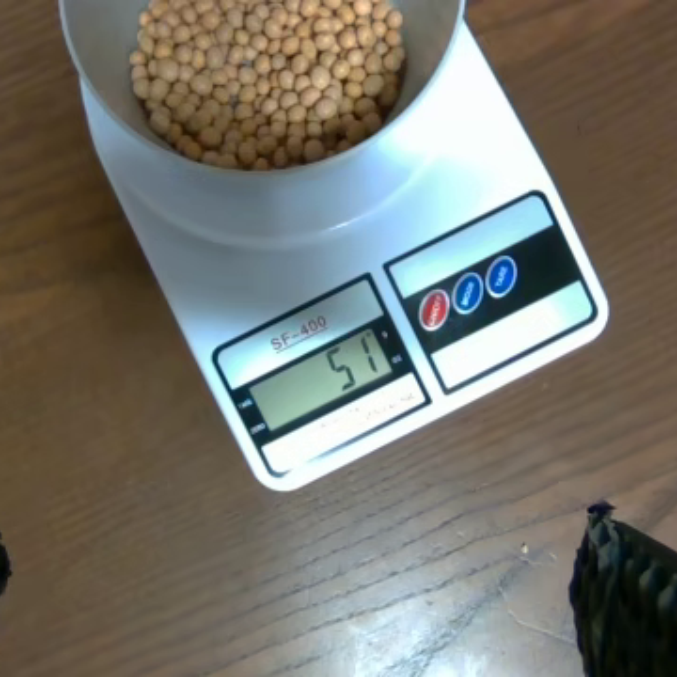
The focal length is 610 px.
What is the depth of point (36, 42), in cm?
26.5
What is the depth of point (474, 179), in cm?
23.2
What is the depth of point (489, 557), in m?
0.241
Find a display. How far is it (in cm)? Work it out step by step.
Position in the image: (348, 365)
Edges: (259, 410), (380, 350)
Size in the image = √((380 - 259)² + (410 - 350)²) = 135 px
Actual size ≈ 5.1 cm
Distance from the camera = focal length × actual size / size in the image = 610 × 5.1 / 135 = 23.0 cm
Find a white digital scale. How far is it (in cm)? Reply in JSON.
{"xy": [365, 322], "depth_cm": 23.1}
